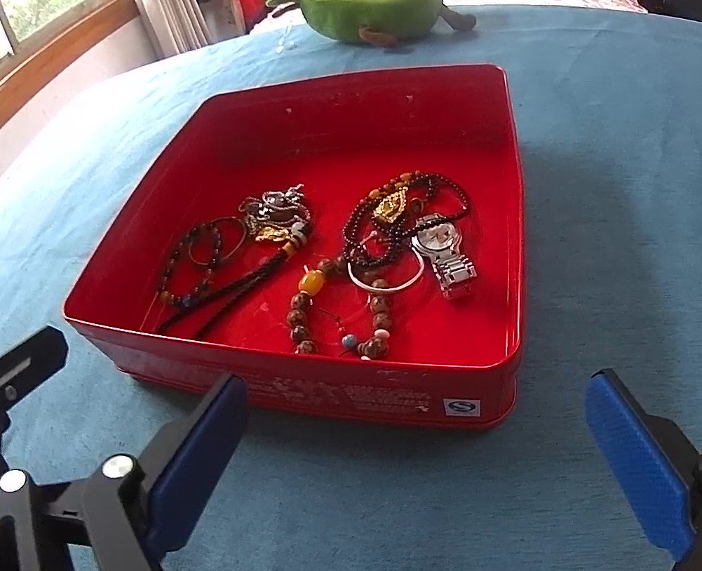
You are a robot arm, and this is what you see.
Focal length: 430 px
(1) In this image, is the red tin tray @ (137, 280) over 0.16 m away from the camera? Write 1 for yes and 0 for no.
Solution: 1
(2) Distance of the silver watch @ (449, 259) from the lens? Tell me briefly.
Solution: Looks like 0.241 m.
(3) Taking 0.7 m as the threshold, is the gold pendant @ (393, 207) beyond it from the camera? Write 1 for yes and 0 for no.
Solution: 0
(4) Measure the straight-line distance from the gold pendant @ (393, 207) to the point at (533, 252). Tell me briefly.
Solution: Looks like 0.095 m.
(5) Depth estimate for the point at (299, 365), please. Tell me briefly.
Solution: Approximately 0.166 m.
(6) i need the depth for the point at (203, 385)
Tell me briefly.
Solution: That's 0.220 m.
